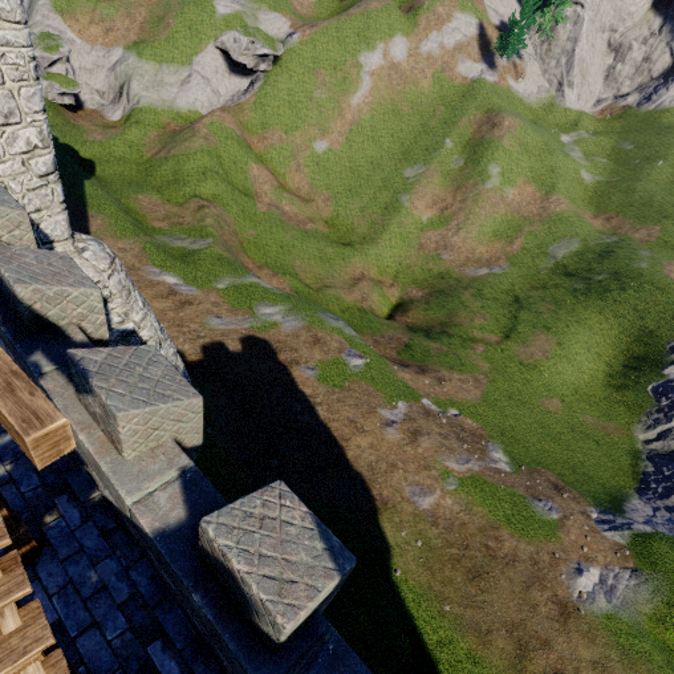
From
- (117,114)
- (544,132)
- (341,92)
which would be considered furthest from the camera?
(544,132)

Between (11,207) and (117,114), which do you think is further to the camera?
(117,114)

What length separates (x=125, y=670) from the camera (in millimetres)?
4590

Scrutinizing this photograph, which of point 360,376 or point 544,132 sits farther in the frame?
point 544,132

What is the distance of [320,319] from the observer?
30.0 m

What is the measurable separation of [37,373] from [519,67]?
7536cm

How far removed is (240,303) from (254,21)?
4417 cm

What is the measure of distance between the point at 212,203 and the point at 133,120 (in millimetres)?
16056

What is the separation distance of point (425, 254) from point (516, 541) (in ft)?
110

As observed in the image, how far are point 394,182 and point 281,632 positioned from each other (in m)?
53.0

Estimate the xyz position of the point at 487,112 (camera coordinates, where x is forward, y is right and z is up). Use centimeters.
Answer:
(5657, 1874, 2803)

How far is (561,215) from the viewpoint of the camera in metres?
50.0

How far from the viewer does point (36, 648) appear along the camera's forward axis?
2647mm

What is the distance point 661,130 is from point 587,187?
48.1 feet

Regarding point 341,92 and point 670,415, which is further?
point 341,92

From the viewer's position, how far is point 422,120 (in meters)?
56.8

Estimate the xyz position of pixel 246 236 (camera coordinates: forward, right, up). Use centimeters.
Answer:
(3968, -852, 917)

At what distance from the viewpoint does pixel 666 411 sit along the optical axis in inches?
1306

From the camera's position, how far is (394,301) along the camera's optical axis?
44.5 metres

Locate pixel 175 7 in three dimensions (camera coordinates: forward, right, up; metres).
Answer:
(50.97, -18.84, 38.02)

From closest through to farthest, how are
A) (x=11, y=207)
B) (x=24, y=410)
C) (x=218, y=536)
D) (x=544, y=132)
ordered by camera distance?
(x=24, y=410)
(x=218, y=536)
(x=11, y=207)
(x=544, y=132)

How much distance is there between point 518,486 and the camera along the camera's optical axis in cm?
2324

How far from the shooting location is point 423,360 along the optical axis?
3412cm
